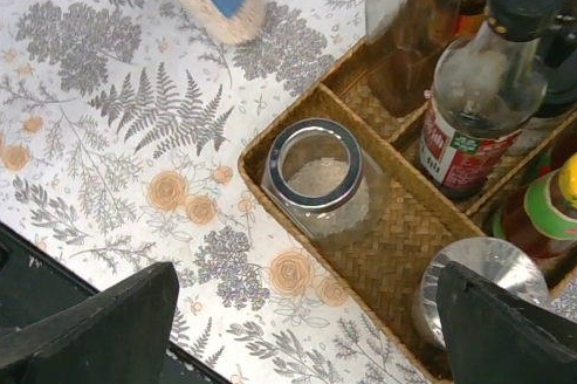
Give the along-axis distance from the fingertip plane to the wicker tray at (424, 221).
19.7 cm.
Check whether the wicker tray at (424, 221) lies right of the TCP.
Yes.
